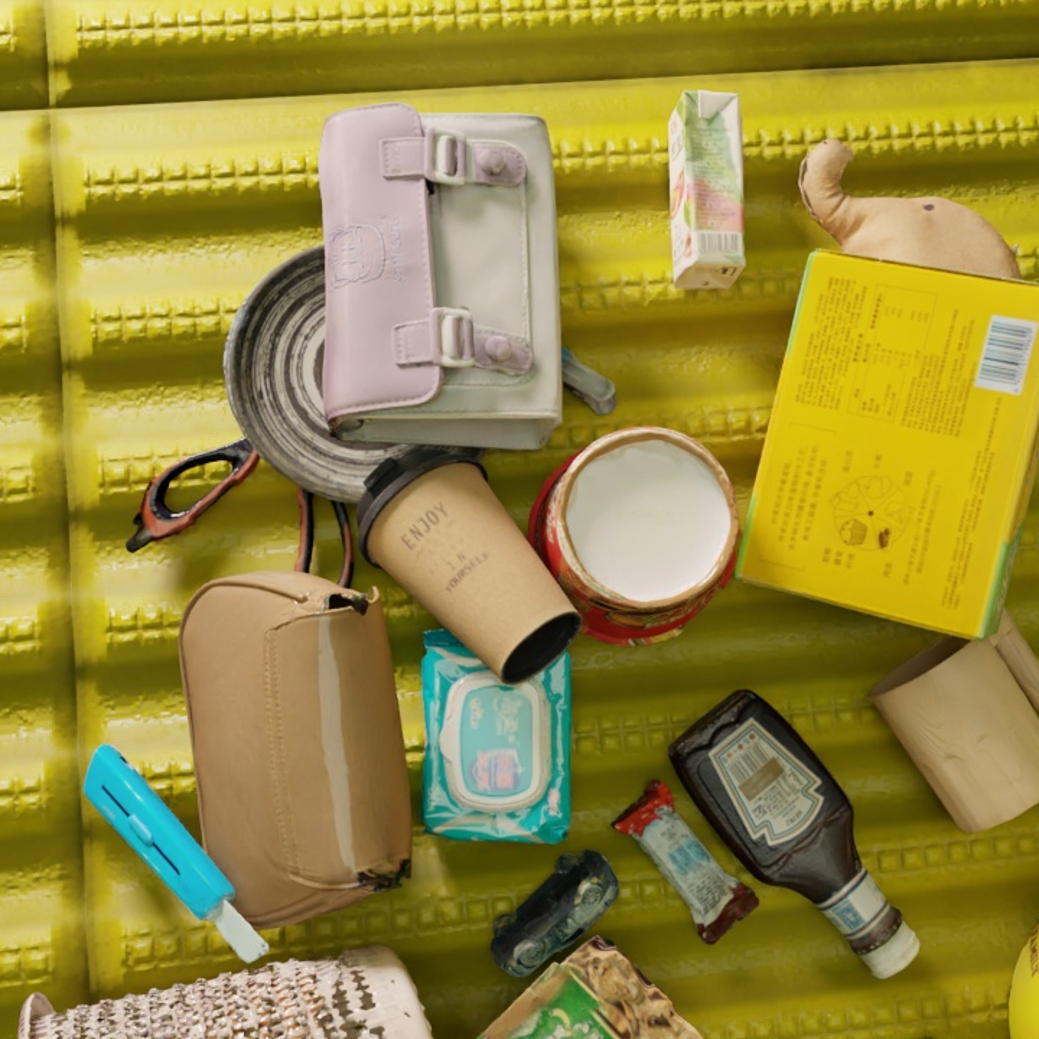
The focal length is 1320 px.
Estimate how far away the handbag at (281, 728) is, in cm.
77.1
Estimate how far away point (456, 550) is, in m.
0.754
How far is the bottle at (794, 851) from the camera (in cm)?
83.5
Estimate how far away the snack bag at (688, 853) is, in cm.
83.4
